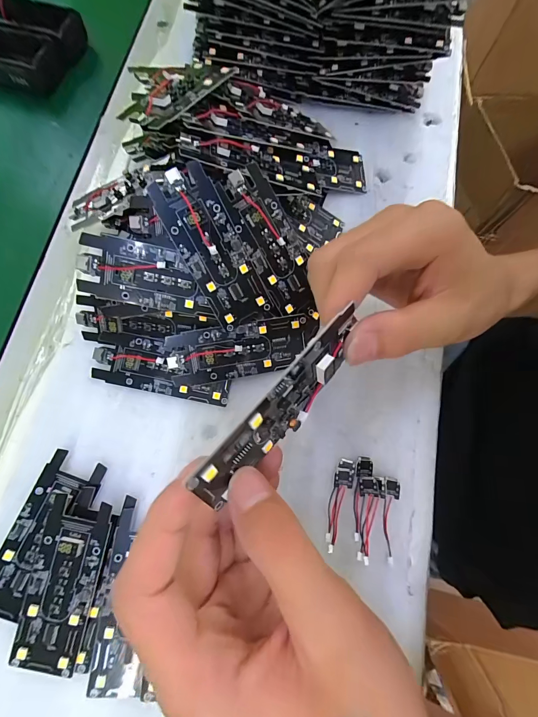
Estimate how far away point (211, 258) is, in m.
0.203
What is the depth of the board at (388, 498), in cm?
21.2
